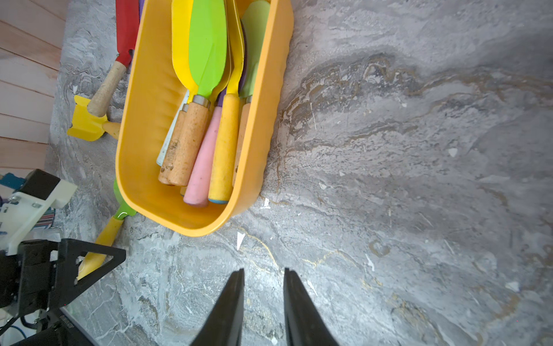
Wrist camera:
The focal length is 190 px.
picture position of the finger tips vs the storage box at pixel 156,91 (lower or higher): lower
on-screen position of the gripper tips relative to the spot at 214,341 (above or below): above
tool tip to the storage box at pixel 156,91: 23.3 cm
